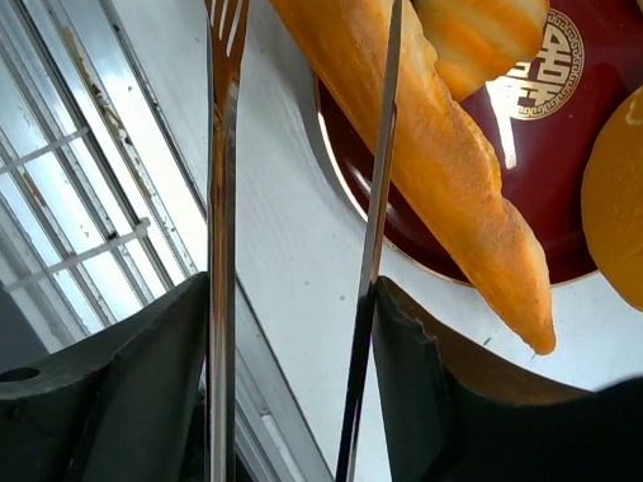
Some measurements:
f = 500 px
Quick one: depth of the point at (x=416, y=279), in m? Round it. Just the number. 0.36
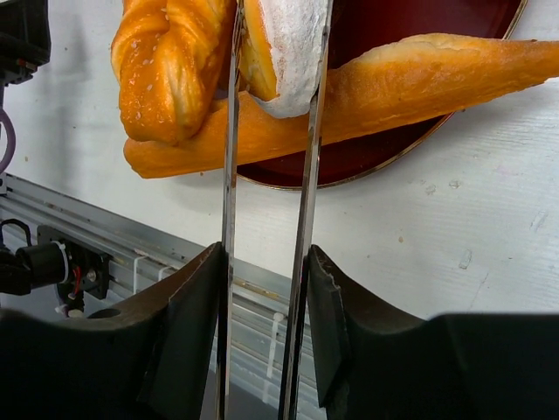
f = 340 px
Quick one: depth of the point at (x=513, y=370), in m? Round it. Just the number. 0.03
